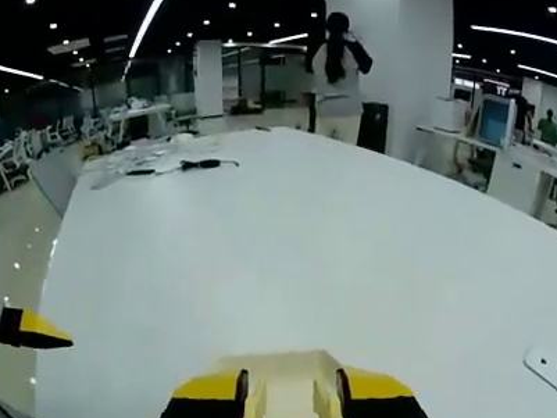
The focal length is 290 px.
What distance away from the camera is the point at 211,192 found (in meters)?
0.784

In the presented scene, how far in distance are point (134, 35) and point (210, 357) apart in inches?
256.32

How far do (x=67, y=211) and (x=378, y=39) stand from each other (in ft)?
9.144

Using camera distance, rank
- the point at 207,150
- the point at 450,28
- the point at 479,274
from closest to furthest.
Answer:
the point at 479,274 → the point at 207,150 → the point at 450,28

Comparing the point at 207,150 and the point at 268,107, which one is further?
the point at 268,107

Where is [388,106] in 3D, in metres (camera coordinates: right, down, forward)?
(0.998, -0.979, 2.481)

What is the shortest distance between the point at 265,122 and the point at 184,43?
269.6 centimetres

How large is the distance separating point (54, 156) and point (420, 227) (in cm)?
126.1

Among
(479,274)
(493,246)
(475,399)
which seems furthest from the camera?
(493,246)

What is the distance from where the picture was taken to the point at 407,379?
0.266 meters

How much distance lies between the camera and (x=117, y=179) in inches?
37.31

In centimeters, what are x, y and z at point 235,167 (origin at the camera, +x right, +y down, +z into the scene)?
(-14.8, -14.4, 99.5)

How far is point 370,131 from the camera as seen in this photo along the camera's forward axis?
2546 millimetres

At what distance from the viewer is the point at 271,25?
531.3 centimetres

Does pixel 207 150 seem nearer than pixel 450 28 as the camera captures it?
Yes

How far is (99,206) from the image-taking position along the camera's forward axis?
2.422 ft

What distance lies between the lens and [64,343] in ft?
0.553

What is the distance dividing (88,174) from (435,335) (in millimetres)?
1307

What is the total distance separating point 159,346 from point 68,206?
706 mm

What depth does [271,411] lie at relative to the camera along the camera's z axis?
0.239 meters

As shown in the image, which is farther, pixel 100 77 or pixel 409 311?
pixel 100 77

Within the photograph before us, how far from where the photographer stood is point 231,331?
1.142 feet

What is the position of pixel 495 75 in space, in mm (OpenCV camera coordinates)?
(4204, -2831, 4218)
